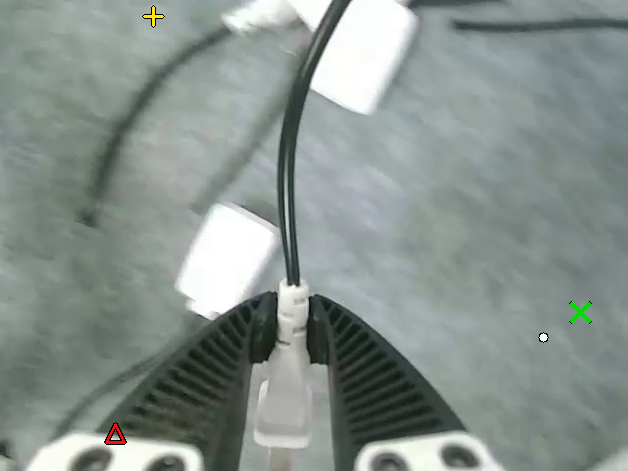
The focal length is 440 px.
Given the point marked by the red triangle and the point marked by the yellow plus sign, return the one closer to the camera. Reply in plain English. The point marked by the red triangle is closest.
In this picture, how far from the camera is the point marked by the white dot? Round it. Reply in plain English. Roughly 23 centimetres from the viewpoint.
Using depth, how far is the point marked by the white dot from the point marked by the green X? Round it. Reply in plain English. Approximately 2 centimetres.
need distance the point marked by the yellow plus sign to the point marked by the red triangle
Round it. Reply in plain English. Around 22 centimetres.
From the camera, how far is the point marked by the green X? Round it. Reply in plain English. It's 23 centimetres away.
